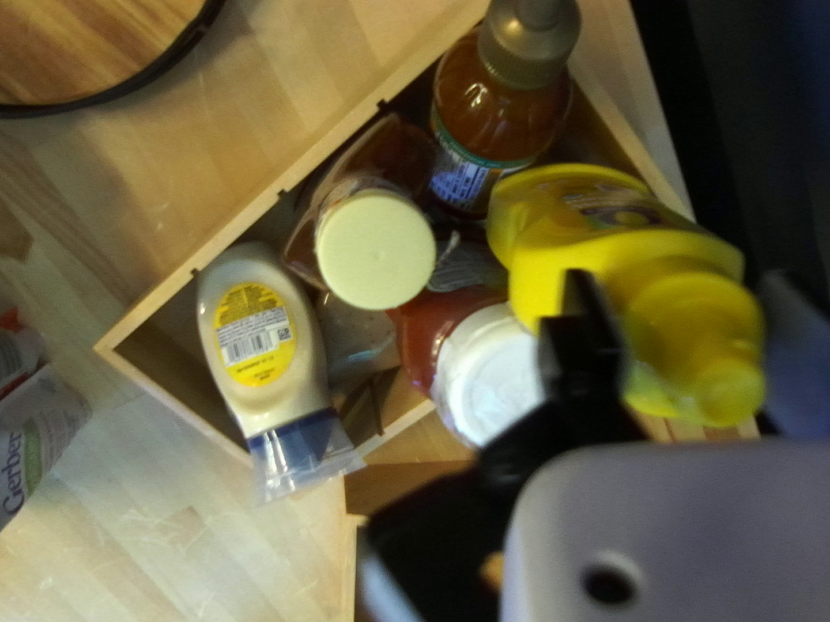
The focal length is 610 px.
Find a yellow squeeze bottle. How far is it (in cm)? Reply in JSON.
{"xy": [580, 216], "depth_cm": 18.7}
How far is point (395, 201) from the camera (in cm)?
17.4
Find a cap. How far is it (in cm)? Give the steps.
Pixel: (529, 26)
Endpoints: (478, 44), (574, 44)
Size in pixels = 574 - 478 = 96 px
Real size ≈ 3.2 cm
Distance = focal length · real size / size in pixels = 610 · 3.2 / 96 = 20.3 cm
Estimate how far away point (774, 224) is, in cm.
60.7
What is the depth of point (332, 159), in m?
0.280
